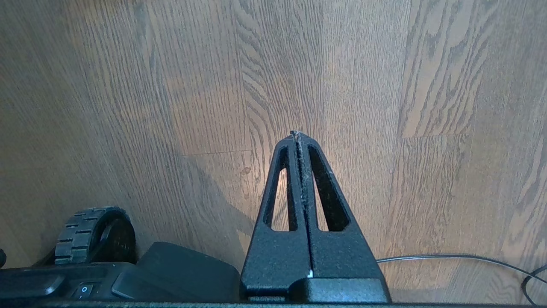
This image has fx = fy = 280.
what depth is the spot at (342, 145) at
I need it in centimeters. 46.9 cm
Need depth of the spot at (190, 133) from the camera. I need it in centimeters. 46.6 cm
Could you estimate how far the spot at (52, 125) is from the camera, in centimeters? 46.1 cm
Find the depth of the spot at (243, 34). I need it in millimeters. 402 mm
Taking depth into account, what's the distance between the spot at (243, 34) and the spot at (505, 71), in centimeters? 40.5 cm
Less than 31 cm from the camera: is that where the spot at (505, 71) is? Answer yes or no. no
